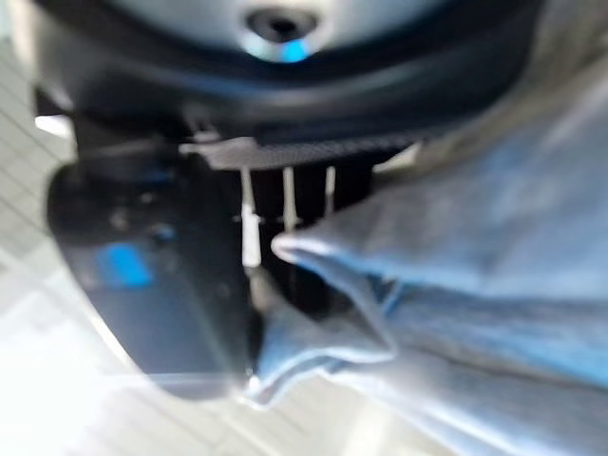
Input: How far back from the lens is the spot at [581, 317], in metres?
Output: 0.068
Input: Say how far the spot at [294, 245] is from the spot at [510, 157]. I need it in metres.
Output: 0.062
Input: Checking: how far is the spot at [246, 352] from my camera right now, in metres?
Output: 0.078
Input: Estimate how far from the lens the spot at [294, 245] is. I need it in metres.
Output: 0.087
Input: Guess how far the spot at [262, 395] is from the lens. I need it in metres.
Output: 0.090
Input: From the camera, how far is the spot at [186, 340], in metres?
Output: 0.064
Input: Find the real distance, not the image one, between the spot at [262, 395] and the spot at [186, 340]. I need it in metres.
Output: 0.039
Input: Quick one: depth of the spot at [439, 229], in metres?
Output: 0.078
